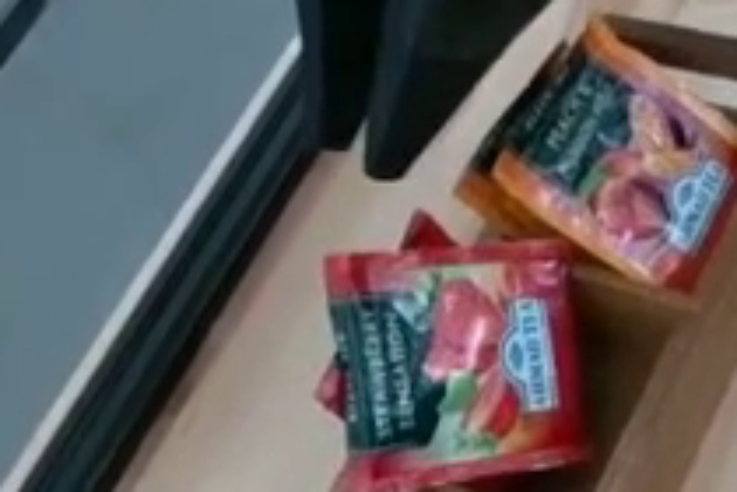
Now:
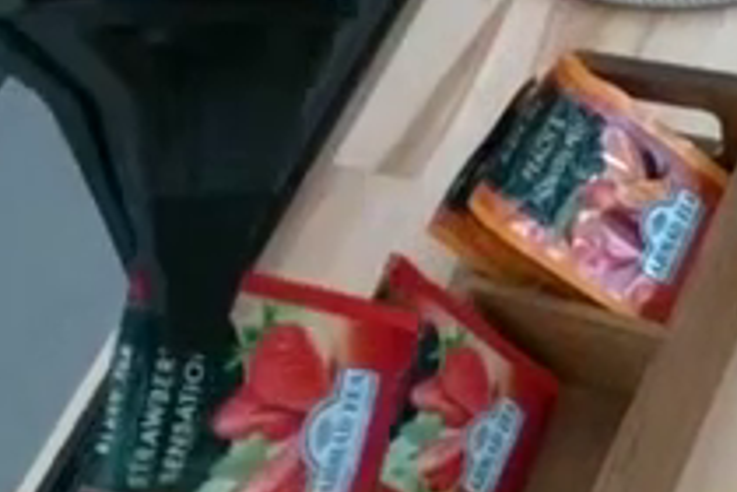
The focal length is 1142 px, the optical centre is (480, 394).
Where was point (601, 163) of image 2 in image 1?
[628, 131]
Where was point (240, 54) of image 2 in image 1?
moved
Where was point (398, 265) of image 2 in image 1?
[423, 224]
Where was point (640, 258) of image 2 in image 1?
[665, 228]
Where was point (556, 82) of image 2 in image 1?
[584, 48]
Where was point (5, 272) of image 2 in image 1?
[19, 227]
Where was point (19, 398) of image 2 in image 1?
[30, 354]
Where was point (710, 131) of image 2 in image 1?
out of view
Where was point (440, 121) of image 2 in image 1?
hidden
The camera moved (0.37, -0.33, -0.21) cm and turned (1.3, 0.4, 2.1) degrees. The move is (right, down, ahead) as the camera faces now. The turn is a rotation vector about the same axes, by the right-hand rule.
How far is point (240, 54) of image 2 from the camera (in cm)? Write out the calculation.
In image 1: it moved, so can't triangulate
Depth by eye ≈ 21.4 cm
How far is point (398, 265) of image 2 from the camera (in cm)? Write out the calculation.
In image 1: (423, 224)
Lens distortion: small
With the camera's turn undone = (423, 224) rotated by (-1.3, -0.4, -2.1) degrees = (409, 253)
Disparity in y = 253 - 265 = -12 px
Pixels from centre = 253 - 394 = -141 px
Depth = (focal length · move down - pixels from centre · move ahead) / disparity = (1142 · (-0.33) - (-141) · (-0.21)) / (-12) = (-376.86 - 29.61) / (-12) = -406.47 / (-12) = 33.9 cm
